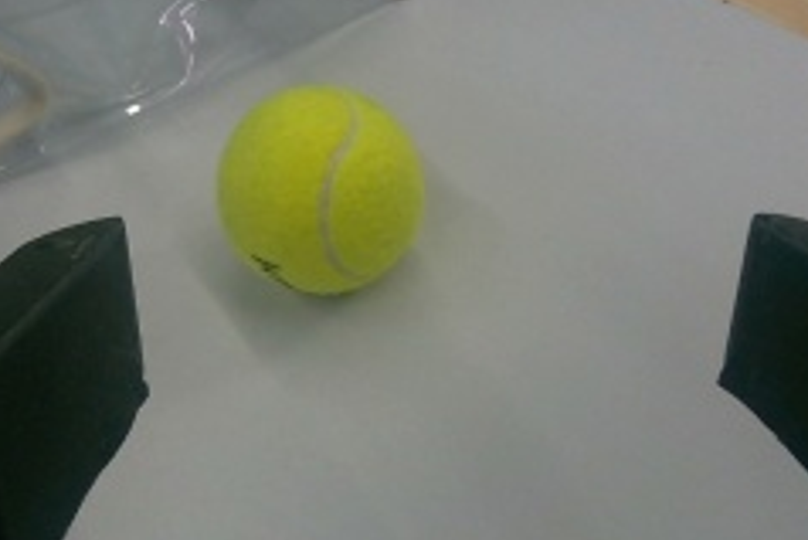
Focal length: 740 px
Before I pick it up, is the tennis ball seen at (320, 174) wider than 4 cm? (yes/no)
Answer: yes
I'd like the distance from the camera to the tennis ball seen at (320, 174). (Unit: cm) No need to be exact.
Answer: 21
